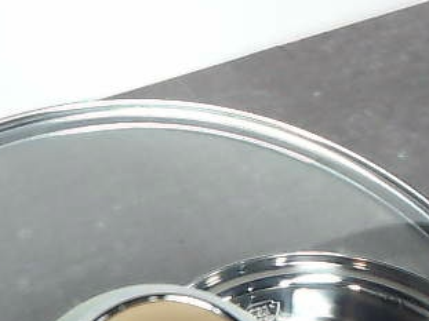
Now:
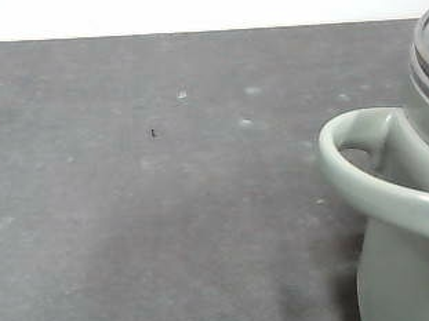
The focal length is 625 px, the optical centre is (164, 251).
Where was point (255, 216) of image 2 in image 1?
out of view
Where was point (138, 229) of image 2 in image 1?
out of view
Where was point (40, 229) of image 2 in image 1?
out of view
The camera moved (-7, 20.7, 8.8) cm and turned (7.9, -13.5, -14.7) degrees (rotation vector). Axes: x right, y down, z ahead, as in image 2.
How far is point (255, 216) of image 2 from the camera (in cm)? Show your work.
In image 1: out of view, so can't triangulate
Depth by eye ≈ 39.7 cm
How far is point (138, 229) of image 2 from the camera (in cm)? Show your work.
In image 1: out of view, so can't triangulate
Depth by eye ≈ 39.1 cm
